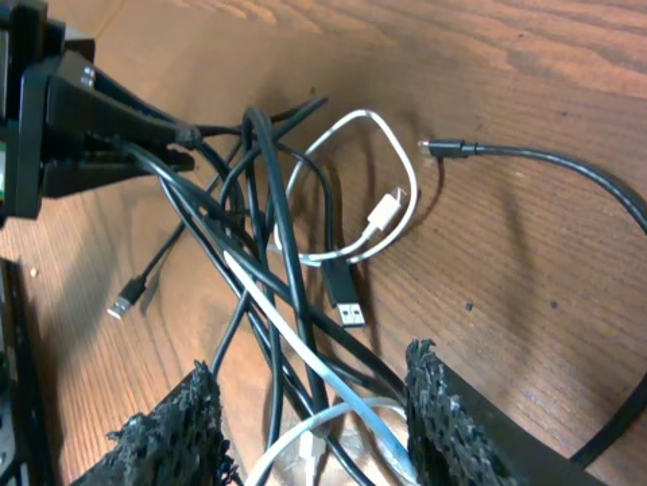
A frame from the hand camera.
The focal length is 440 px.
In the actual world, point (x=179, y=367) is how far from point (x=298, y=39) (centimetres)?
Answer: Somewhere around 27.7 cm.
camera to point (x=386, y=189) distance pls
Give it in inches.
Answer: I'd estimate 9.8 in.
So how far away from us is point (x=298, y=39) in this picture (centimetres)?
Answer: The camera is 36.8 cm from point (x=298, y=39).
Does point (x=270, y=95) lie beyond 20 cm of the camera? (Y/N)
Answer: Y
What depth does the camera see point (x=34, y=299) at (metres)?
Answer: Roughly 0.443 m from the viewpoint.
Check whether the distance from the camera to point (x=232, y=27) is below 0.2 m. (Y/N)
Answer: N
